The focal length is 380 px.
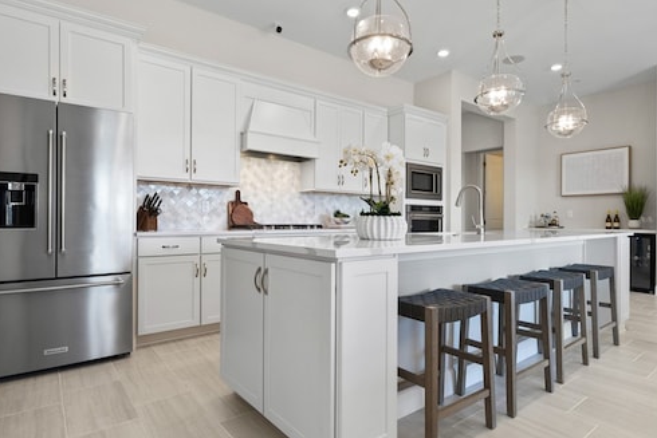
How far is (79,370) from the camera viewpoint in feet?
8.81

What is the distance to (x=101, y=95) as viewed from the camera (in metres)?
2.89

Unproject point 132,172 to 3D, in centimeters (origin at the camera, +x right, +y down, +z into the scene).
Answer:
(-144, -34, 290)

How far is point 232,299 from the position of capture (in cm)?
210

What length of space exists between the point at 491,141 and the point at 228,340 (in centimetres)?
636

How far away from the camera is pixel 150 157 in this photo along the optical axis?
341 cm

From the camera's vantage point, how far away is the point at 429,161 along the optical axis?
517 centimetres

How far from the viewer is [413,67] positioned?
5.28 m

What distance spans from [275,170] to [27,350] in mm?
2702

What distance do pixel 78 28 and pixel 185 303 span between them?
7.20ft

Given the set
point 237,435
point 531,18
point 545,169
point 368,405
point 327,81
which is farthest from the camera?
point 545,169

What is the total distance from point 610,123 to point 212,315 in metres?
6.61

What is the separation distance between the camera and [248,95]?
155 inches

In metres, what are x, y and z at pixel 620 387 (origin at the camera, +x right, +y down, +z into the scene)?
(1.78, 1.03, 2.25)

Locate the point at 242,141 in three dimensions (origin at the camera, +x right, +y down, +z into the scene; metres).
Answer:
(-0.86, -0.78, 3.92)

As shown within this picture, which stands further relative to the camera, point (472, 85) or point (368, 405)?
point (472, 85)

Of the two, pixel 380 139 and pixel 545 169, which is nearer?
pixel 380 139

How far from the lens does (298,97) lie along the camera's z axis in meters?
4.28

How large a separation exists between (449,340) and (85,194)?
2578mm

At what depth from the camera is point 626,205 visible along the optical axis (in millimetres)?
5555

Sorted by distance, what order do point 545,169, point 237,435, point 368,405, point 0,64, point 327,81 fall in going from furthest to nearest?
point 545,169
point 327,81
point 0,64
point 237,435
point 368,405

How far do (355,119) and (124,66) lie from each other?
8.50 feet

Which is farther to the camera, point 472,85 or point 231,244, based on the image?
point 472,85
